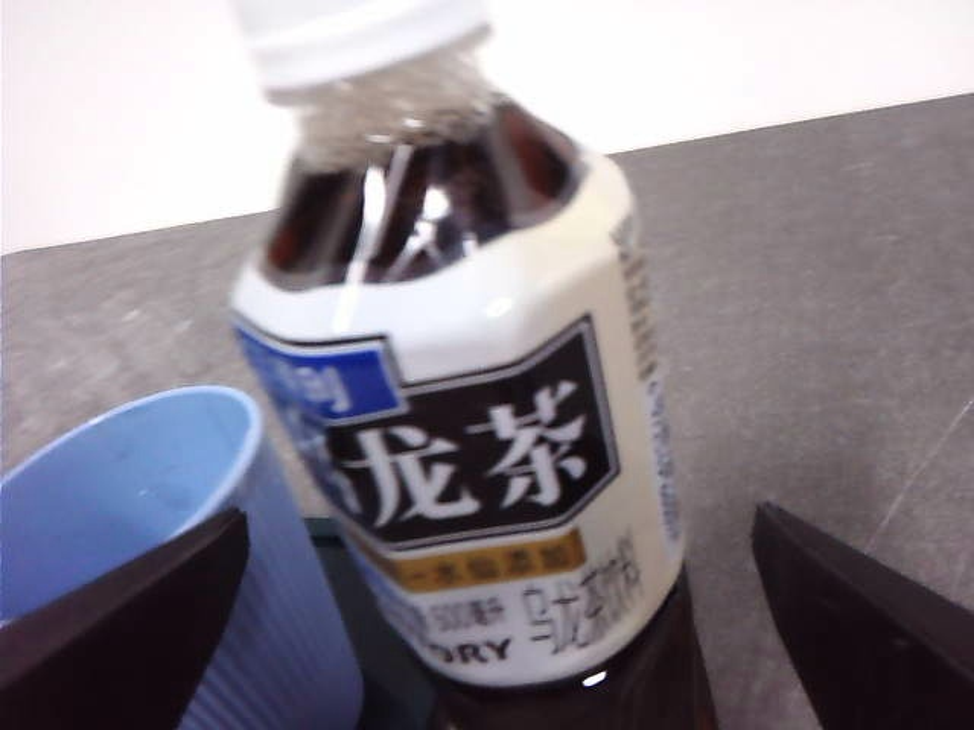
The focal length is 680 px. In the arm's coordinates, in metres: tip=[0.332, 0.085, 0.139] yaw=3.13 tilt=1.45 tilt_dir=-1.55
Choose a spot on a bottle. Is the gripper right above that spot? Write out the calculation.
Bottle: pixel (471, 412)
Going straight down, the gripper lands at: (504, 527)
Gap right in the image: about 0.007 m (measured parallel to the ground, though from here the point appears left of the landing spot)
Gap up in the image: about -0.022 m (measured parallel to the ground, though from here the point appears above the landing spot)
Image right, in the arm's axes = (cos(yaw), sin(yaw)) = (cos(3.13), sin(3.13)) = (-1.000, 0.012)
Image up, in the arm's axes = (-sin(yaw), cos(yaw)) = (-0.012, -1.000)
Move = gap right * image right + gap up * image up = 0.007 * (-1.000, 0.012) + (-0.022) * (-0.012, -1.000) = (-0.007, 0.022) m
New position = tip + move = (0.332, 0.085) + (-0.007, 0.022) = (0.325, 0.107) m
Length of the move = sqrt((-0.007)^2 + 0.022^2) = 0.023 m
Lined up (within 0.02 m)? 0.023 >= 0.02, so no
